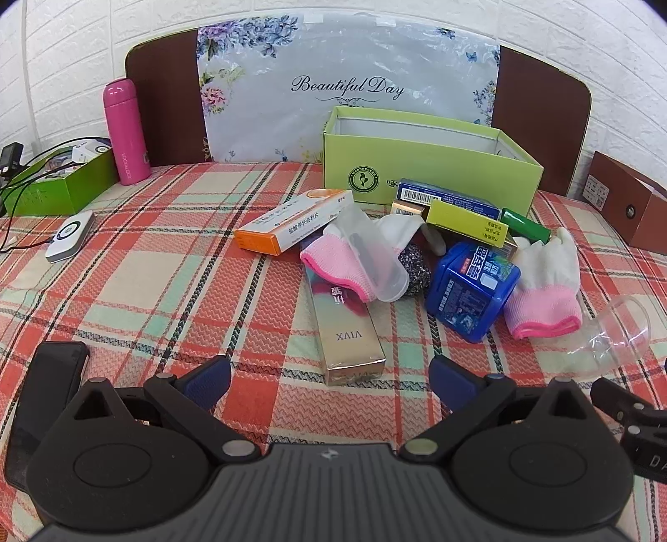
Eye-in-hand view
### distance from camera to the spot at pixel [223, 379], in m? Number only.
0.120

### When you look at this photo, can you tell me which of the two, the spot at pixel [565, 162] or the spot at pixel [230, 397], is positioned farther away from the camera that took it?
spot at pixel [565, 162]

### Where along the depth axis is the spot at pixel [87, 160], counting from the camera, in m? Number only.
0.416

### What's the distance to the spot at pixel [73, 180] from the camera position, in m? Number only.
0.351

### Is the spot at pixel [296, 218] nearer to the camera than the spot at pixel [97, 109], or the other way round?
spot at pixel [296, 218]

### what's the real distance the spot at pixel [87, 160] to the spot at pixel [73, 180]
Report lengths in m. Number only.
0.103

